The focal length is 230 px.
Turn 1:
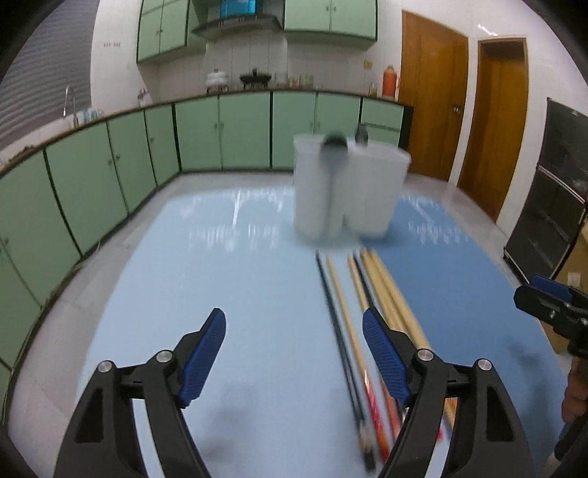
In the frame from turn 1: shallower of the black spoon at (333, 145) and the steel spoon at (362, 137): black spoon
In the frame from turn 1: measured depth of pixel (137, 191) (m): 1.335
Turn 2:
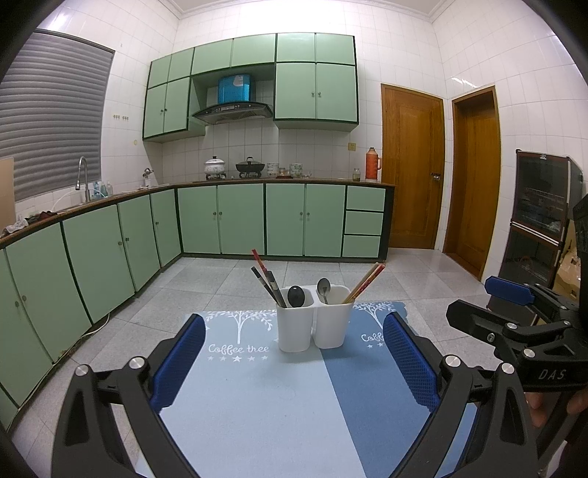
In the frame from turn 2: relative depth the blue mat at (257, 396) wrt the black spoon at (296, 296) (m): -0.124
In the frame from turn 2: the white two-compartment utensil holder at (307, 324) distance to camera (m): 0.414
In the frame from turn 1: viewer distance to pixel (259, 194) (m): 0.395
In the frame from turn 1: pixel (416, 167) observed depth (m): 2.253
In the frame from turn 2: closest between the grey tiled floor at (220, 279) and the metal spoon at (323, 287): metal spoon
